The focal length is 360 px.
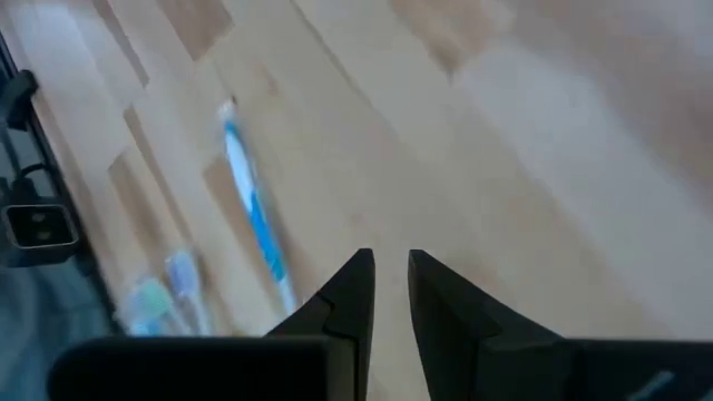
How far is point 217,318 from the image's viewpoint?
262mm

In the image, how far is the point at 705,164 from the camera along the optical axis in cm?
15.6

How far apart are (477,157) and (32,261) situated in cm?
35.0

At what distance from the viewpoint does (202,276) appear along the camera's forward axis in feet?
0.88

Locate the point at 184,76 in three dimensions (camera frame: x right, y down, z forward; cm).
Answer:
(-13.5, -9.9, 28.4)

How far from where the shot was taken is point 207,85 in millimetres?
274

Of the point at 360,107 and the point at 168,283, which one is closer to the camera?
the point at 360,107

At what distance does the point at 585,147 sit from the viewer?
17.4 cm

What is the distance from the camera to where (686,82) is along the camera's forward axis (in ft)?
0.52

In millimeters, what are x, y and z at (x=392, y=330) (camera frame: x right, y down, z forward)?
(22, 75, 210)

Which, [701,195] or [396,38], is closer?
[701,195]

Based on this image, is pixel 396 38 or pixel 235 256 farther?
pixel 235 256

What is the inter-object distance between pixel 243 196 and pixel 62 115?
242 mm

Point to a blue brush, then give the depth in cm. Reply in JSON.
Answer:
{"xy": [262, 231], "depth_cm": 24.5}

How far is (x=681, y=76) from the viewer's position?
0.16 m

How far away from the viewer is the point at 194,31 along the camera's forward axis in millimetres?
281

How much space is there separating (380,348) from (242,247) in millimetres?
117

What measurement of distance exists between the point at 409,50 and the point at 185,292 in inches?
8.74
